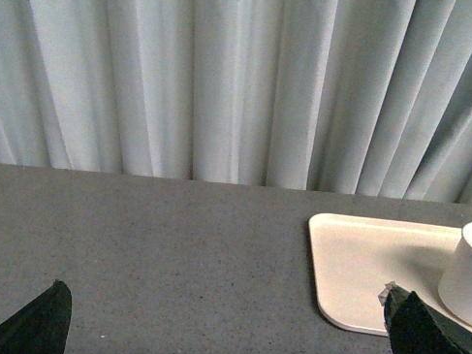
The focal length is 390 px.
The mug sits 42cm from the gripper's fingertips.
